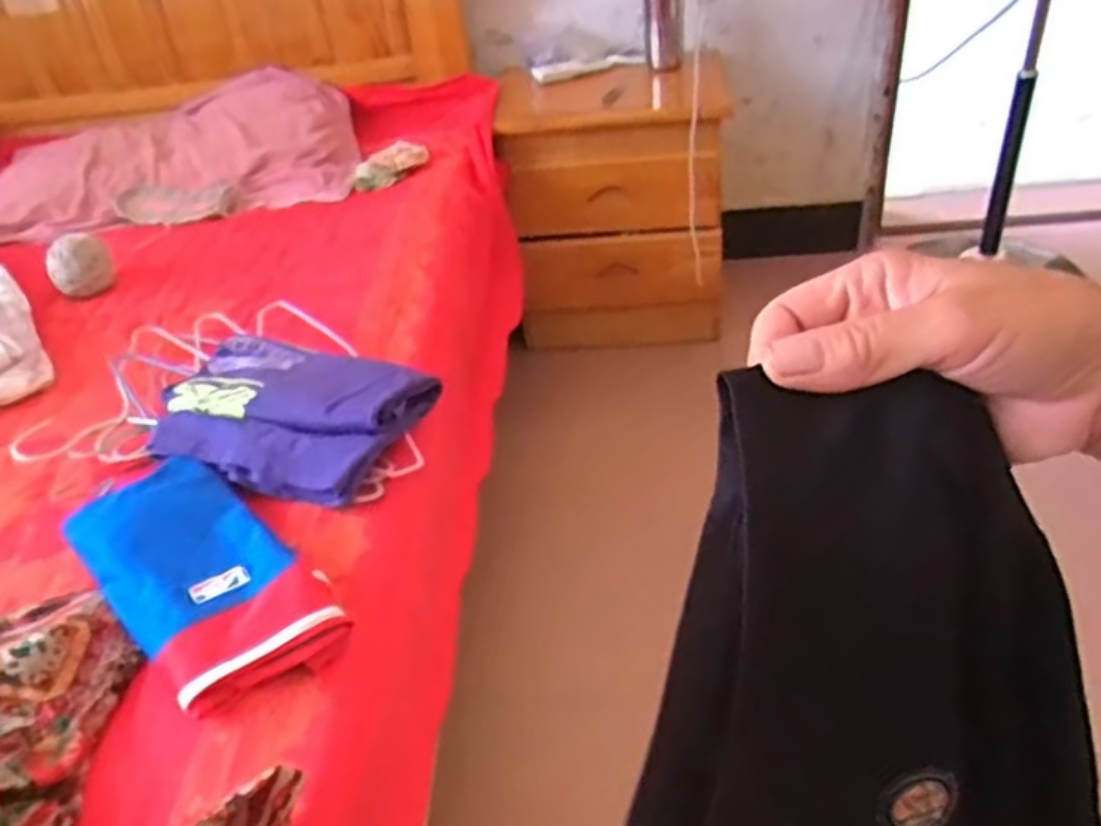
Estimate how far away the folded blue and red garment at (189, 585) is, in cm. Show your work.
Endpoints: (153, 469), (288, 671)
True size ≈ 20.3 cm
Size in the image = √((288 - 153)² + (671 - 469)²) = 243 px
Focal length ≈ 860 px
Depth = focal length · true size / size in the image = 860 · 20.3 / 243 = 71.8 cm
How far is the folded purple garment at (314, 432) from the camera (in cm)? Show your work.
Endpoints: (165, 389), (404, 436)
True size ≈ 25.1 cm
Size in the image = √((404 - 165)² + (436 - 389)²) = 244 px
Depth = focal length · true size / size in the image = 860 · 25.1 / 244 = 88.5 cm
